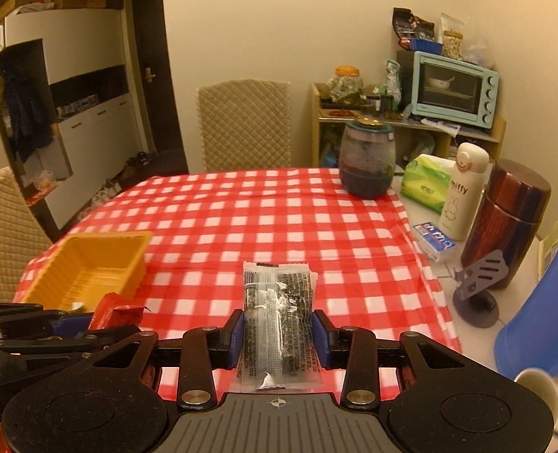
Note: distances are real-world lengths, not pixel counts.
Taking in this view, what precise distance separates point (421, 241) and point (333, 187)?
0.262 meters

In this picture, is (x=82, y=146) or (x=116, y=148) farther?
(x=116, y=148)

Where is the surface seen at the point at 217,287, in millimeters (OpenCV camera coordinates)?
(-94, 92, 413)

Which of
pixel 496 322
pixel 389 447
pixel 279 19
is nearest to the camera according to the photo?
pixel 389 447

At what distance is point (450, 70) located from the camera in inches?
36.49

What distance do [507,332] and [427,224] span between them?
0.833ft

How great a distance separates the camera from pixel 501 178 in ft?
1.030

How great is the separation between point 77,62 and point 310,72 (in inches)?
84.84

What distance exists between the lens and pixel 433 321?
0.334 metres

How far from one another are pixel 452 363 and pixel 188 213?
59.0cm

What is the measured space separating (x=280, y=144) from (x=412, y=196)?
80.1 centimetres

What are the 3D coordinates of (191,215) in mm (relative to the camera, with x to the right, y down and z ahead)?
(-188, -26, 586)

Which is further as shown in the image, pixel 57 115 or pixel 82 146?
pixel 82 146

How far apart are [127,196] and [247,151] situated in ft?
2.311

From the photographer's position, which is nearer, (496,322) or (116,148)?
(496,322)

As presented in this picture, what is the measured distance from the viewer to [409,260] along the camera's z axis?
428 millimetres

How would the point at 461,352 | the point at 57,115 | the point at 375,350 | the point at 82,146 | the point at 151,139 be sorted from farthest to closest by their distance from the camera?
1. the point at 151,139
2. the point at 82,146
3. the point at 57,115
4. the point at 461,352
5. the point at 375,350

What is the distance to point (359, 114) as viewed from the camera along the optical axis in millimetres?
1093

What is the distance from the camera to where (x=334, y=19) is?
1.095m

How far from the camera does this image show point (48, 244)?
896 millimetres

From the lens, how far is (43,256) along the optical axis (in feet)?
1.650

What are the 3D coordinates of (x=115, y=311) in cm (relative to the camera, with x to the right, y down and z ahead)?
(-11.7, 5.9, 17.0)

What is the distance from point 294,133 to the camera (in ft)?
4.754
